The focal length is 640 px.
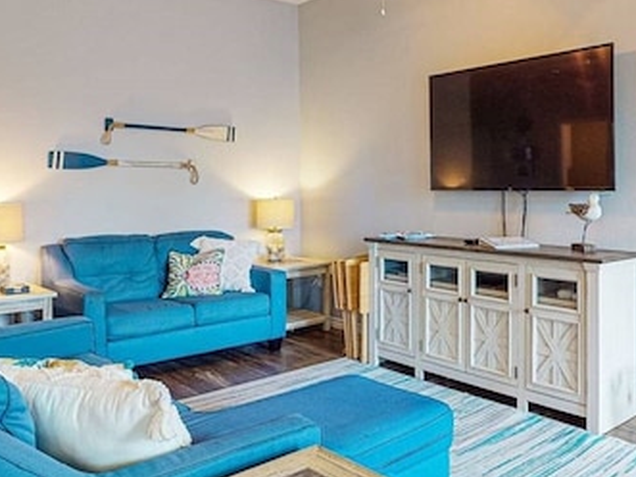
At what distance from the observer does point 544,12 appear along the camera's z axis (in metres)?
3.85

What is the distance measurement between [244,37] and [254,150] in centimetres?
94

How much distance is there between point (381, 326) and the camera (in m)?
4.34

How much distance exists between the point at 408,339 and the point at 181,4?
3091 millimetres

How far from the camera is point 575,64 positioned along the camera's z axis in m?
3.53

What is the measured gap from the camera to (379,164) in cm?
499

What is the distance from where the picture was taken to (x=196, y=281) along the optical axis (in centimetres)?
448

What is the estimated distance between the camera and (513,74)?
3833mm

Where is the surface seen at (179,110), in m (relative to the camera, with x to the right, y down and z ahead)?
(-1.09, -1.00, 5.05)

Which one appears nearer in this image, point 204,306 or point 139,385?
point 139,385

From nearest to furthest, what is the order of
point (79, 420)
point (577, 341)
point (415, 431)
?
point (79, 420) → point (415, 431) → point (577, 341)

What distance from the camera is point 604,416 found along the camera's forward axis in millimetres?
3195

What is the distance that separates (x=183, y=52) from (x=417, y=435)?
386 cm

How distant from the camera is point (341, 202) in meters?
5.35

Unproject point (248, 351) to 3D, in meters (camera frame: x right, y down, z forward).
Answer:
(-0.51, 0.83, 4.71)

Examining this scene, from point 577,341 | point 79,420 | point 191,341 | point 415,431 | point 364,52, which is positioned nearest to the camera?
point 79,420

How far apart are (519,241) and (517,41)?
125 cm

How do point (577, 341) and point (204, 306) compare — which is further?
point (204, 306)

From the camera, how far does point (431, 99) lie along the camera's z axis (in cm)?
436

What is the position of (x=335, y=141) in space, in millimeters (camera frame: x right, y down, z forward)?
(140, -809, 5404)

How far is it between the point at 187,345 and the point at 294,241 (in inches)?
73.3

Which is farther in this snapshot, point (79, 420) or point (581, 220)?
point (581, 220)

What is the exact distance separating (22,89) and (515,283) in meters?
3.38
